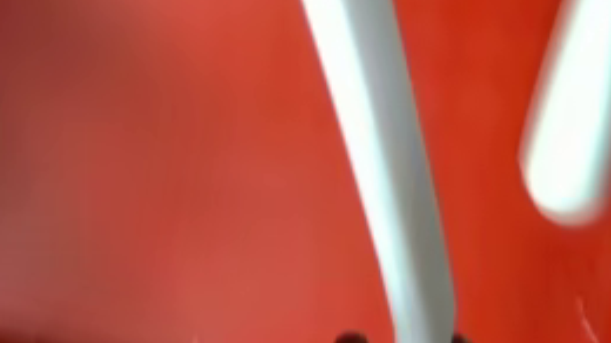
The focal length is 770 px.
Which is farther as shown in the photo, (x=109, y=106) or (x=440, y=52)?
(x=109, y=106)

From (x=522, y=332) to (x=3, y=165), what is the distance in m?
0.188

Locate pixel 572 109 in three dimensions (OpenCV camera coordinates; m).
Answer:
(0.074, -0.017, 0.205)

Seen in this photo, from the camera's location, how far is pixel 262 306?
0.900ft

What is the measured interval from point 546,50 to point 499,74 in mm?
15

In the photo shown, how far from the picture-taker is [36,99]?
27.0 centimetres

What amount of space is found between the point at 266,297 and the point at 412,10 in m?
0.114

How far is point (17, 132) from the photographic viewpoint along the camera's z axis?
0.278m

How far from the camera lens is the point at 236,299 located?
0.908ft

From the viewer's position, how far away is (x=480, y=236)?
0.778ft

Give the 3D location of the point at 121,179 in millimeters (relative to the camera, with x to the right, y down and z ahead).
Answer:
(-62, 2, 272)

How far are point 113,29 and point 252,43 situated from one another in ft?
0.154

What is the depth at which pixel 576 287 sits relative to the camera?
0.766ft

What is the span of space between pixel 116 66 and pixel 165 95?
1.9cm

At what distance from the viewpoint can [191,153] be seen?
0.259m

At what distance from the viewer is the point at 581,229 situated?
0.225 meters

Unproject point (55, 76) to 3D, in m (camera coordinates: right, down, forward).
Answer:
(-0.082, -0.032, 0.264)

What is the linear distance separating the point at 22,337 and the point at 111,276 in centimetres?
5.3

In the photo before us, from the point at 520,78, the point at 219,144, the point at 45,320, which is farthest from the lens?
the point at 45,320

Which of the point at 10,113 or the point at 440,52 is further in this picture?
the point at 10,113

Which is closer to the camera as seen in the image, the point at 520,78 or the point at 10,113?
the point at 520,78

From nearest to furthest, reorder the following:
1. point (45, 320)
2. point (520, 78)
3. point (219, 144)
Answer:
1. point (520, 78)
2. point (219, 144)
3. point (45, 320)

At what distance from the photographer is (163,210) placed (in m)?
0.272
